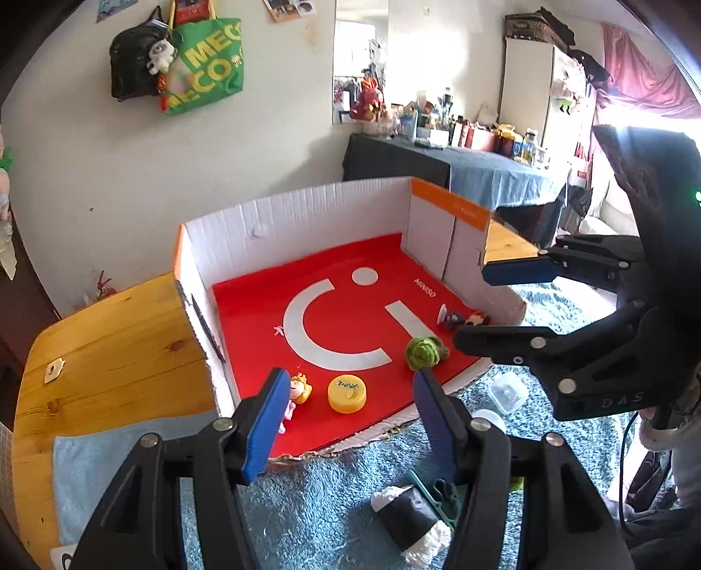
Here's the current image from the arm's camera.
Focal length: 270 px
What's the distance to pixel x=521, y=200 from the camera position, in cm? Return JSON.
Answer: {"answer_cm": 102.0}
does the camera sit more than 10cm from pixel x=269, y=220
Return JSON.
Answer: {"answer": true}
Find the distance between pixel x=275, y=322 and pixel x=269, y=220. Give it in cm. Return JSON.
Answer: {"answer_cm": 10.9}
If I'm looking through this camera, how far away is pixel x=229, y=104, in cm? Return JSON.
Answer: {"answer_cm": 79.3}
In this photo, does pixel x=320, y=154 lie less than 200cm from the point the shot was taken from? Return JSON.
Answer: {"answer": true}
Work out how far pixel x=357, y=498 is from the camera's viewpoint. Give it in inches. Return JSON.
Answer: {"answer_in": 5.9}
